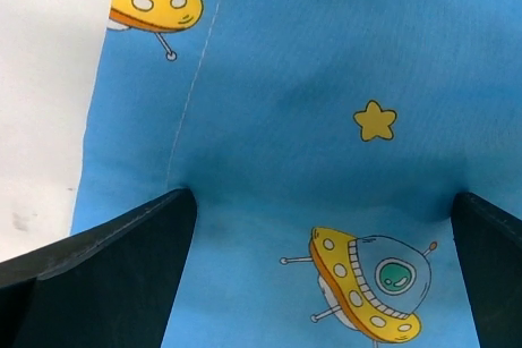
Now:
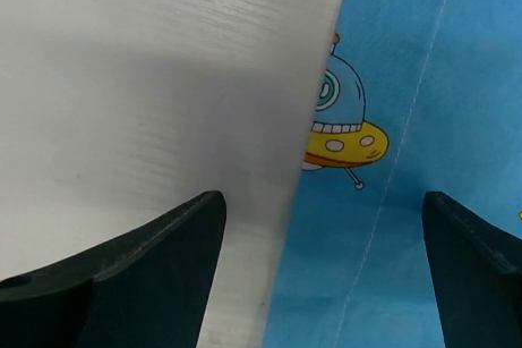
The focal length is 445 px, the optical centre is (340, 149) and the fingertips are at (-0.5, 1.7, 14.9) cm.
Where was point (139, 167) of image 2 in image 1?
out of view
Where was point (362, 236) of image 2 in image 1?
[174, 118]
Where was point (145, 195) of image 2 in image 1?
out of view
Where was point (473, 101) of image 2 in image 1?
out of view
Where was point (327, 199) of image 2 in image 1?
[136, 69]
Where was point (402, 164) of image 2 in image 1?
[218, 36]
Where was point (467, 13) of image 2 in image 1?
out of view
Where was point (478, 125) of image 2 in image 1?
out of view
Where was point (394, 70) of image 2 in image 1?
out of view
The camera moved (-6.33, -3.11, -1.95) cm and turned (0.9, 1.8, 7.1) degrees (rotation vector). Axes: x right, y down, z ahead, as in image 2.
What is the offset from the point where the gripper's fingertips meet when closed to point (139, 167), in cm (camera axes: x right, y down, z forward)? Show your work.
Match in image 1: out of view, so can't triangulate
Depth ~ 14.1 cm
Right of the camera = (x - centre x) * depth / focal length = (139 - 340) * 14.1 / 445 = -6.4 cm
Down from the camera = (y - centre y) * depth / focal length = (167 - 149) * 14.1 / 445 = 0.6 cm
Offset = (right, down, depth) - fingertips = (-6.4, 0.6, 14.1) - (-0.5, 1.7, 14.9) = (-5.9, -1.1, -0.8) cm
Between the fingers? no
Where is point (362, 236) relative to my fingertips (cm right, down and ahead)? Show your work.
Match in image 1: (174, 118)
Lens distortion: small
With the camera's turn undone = (174, 118) rotated by (-0.9, -1.8, -7.1) degrees = (156, 147)
Parallax in x = 156 - 362 = -206 px
Pixels from centre = 156 - 340 = -184 px
Depth = (focal length * move right - pixels from centre * move ahead) / parallax = (445 * (-6.33) - (-184) * (-1.95)) / (-206) = (-2816.85 - 358.8) / (-206) = -3175.65 / (-206) = 15.4 cm
Right of the camera = (x - centre x) * depth / focal length = (362 - 340) * 15.4 / 445 = 0.8 cm
Down from the camera = (y - centre y) * depth / focal length = (236 - 149) * 15.4 / 445 = 3.0 cm
Offset = (right, down, depth) - fingertips = (0.8, 3.0, 15.4) - (-0.5, 1.7, 14.9) = (1.3, 1.3, 0.5) cm
Between the fingers? maybe
